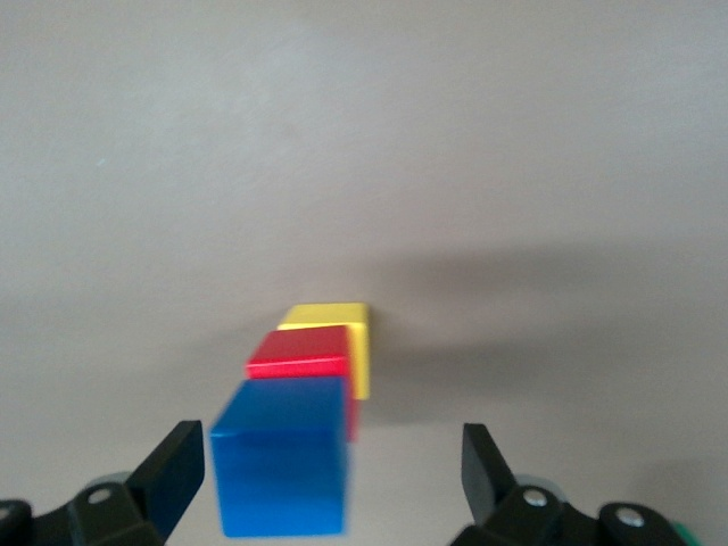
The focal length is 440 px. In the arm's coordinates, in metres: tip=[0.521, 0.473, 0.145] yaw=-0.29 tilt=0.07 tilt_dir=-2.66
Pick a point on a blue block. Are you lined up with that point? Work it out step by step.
Blue block: pixel (279, 461)
Spot straight below the gripper: (338, 431)
Error right in the picture: about -0.022 m
Error up in the picture: about -0.010 m
Picture right, in the arm's axes = (cos(yaw), sin(yaw)) = (cos(-0.29), sin(-0.29)) = (0.958, -0.286)
Picture up, in the arm's axes = (-sin(yaw), cos(yaw)) = (0.286, 0.958)
Move = error right * picture right + error up * picture up = -0.022 * (0.958, -0.286) + (-0.010) * (0.286, 0.958) = (-0.024, -0.003) m
New position = tip + move = (0.521, 0.473) + (-0.024, -0.003) = (0.497, 0.470) m
Distance to move = sqrt((-0.024)^2 + (-0.003)^2) = 0.024 m
Lined up (within 0.02 m)? 0.024 >= 0.02, so no
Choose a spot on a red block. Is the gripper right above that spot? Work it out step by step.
Red block: pixel (298, 356)
Spot straight below the gripper: (338, 431)
Error right in the picture: about -0.024 m
Error up in the picture: about 0.012 m
Picture right, in the arm's axes = (cos(yaw), sin(yaw)) = (cos(-0.29), sin(-0.29)) = (0.958, -0.286)
Picture up, in the arm's axes = (-sin(yaw), cos(yaw)) = (0.286, 0.958)
Move = error right * picture right + error up * picture up = -0.024 * (0.958, -0.286) + 0.012 * (0.286, 0.958) = (-0.020, 0.018) m
New position = tip + move = (0.521, 0.473) + (-0.020, 0.018) = (0.501, 0.491) m
Distance to move = sqrt((-0.020)^2 + 0.018^2) = 0.027 m
Lined up (within 0.02 m)? 0.027 >= 0.02, so no
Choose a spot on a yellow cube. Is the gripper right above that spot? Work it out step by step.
Yellow cube: pixel (331, 320)
Spot straight below the gripper: (338, 431)
Error right in the picture: about -0.015 m
Error up in the picture: about 0.014 m
Picture right, in the arm's axes = (cos(yaw), sin(yaw)) = (cos(-0.29), sin(-0.29)) = (0.958, -0.286)
Picture up, in the arm's axes = (-sin(yaw), cos(yaw)) = (0.286, 0.958)
Move = error right * picture right + error up * picture up = -0.015 * (0.958, -0.286) + 0.014 * (0.286, 0.958) = (-0.010, 0.018) m
New position = tip + move = (0.521, 0.473) + (-0.010, 0.018) = (0.511, 0.491) m
Distance to move = sqrt((-0.010)^2 + 0.018^2) = 0.021 m
Lined up (within 0.02 m)? 0.021 >= 0.02, so no
